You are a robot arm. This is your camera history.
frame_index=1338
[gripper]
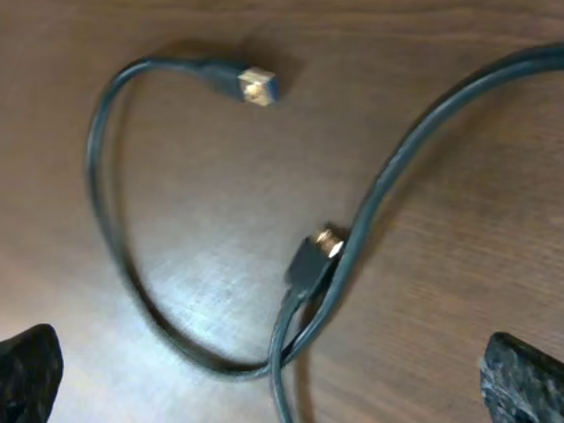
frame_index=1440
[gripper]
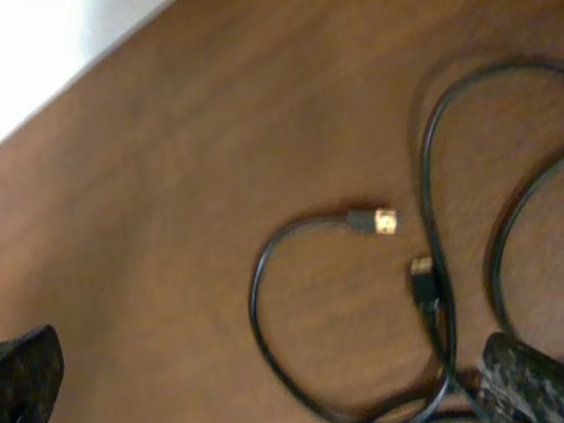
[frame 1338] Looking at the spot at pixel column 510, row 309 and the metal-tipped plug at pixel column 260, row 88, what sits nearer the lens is the spot at pixel column 510, row 309.
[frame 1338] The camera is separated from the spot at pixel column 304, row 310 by 0.18 meters.
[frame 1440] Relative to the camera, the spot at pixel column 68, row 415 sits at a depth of 0.38 meters.
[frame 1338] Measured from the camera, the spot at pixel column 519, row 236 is 0.13 meters away.
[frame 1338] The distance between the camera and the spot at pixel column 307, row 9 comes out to 0.16 meters.
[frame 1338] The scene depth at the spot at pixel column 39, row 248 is 0.30 meters.
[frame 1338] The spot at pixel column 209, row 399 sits 0.23 meters from the camera.
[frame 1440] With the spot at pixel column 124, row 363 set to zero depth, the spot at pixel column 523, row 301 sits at -0.12 meters.
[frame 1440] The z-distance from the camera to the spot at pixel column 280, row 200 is 0.31 meters.
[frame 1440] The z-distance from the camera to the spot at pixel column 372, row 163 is 0.28 meters.
